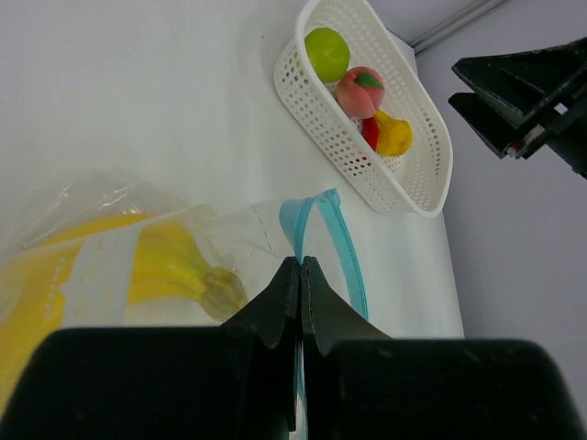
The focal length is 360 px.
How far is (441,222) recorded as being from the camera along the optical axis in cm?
74.2

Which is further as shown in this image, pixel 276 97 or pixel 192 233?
pixel 276 97

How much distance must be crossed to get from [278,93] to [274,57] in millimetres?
65

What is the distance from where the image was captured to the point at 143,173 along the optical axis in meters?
0.35

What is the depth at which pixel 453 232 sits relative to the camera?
78.0 centimetres

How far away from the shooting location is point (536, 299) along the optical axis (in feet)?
2.15

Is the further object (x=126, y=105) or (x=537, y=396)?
(x=126, y=105)

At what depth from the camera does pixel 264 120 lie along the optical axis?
0.47 meters

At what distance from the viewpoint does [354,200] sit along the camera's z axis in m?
0.56

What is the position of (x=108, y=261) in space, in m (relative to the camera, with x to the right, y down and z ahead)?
(-0.142, 0.031, 0.267)

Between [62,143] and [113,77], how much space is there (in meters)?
0.09

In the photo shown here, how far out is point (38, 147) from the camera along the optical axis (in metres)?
0.29

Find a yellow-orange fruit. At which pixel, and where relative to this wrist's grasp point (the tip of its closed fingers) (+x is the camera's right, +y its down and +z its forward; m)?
(393, 137), offset (0.157, -0.157, 0.440)

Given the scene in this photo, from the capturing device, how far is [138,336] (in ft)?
0.11

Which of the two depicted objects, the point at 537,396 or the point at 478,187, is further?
the point at 478,187

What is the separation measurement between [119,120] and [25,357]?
0.713 feet

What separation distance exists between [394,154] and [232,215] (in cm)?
34.3

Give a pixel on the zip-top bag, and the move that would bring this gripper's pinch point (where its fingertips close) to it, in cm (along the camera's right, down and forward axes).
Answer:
(234, 234), offset (-7.0, -0.4, 24.2)

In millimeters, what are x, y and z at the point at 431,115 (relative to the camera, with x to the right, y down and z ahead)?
(240, -190, 642)
